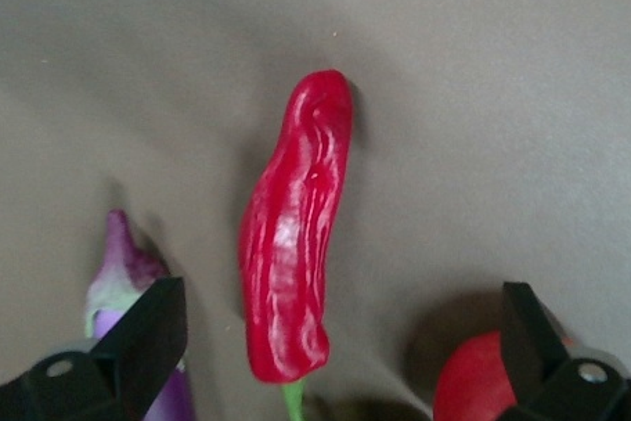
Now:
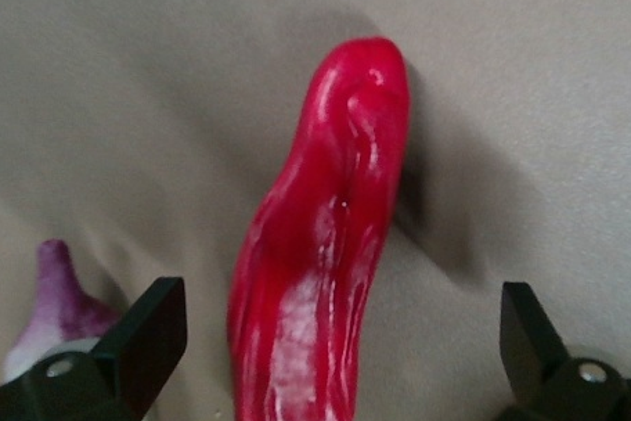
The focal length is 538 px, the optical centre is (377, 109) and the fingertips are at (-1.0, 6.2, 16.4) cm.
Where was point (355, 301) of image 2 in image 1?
[322, 237]
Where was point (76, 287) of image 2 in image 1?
[132, 242]
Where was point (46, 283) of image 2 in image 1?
[112, 238]
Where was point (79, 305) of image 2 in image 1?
[135, 252]
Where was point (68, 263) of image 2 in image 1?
[126, 225]
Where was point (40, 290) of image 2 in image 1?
[109, 242]
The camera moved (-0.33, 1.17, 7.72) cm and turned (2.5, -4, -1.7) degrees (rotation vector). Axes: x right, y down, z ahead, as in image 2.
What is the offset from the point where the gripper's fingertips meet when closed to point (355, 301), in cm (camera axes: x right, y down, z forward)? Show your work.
Same point in image 1: (322, 237)
Lens distortion: small
With the camera's turn undone = (322, 237) rotated by (-2.5, 4, 1.7) degrees = (355, 260)
Parallax in y = 260 - 301 = -41 px
Pixels from centre = 260 - 109 = 151 px
Depth = (focal length · move down - pixels from centre · move ahead) / parallax = (538 · 1.17 - 151 · 7.72) / (-41) = (629.46 - 1165.72) / (-41) = -536.26 / (-41) = 13.1 cm
Right of the camera = (x - centre x) · depth / focal length = (355 - 377) · 13.1 / 538 = -0.5 cm
Down from the camera = (y - centre y) · depth / focal length = (301 - 109) · 13.1 / 538 = 4.7 cm
From the fingertips = (right, down, depth) - fingertips = (-0.5, 4.7, 13.1) - (-1.0, 6.2, 16.4) = (0.5, -1.5, -3.3) cm
Would closing now pinch that exact spot? maybe
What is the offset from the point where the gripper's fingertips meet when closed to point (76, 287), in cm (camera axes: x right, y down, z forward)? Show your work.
Same point in image 1: (132, 242)
Lens distortion: small
With the camera's turn undone = (132, 242) rotated by (-2.5, 4, 1.7) degrees = (169, 256)
Parallax in x = 169 - 76 = 93 px
Pixels from centre = 169 - 377 = -208 px
Depth = (focal length · move right - pixels from centre · move ahead) / parallax = (538 · (-0.33) - (-208) · 7.72) / 93 = (-177.54 - (-1605.76)) / 93 = 1428.22 / 93 = 15.4 cm
Right of the camera = (x - centre x) · depth / focal length = (76 - 377) · 15.4 / 538 = -8.6 cm
Down from the camera = (y - centre y) · depth / focal length = (287 - 109) · 15.4 / 538 = 5.1 cm
From the fingertips = (right, down, depth) - fingertips = (-8.6, 5.1, 15.4) - (-1.0, 6.2, 16.4) = (-7.6, -1.1, -1.0) cm
Would closing now pinch that exact spot? no
